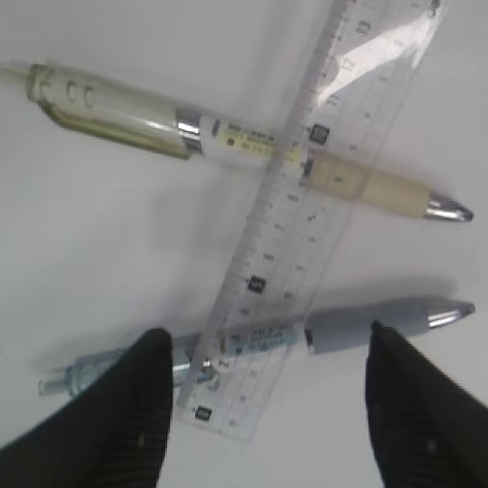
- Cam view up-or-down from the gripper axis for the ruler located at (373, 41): up
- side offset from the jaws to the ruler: right: 30 millimetres
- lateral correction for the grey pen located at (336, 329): right: 22 millimetres
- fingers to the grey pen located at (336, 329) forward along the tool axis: 43 millimetres
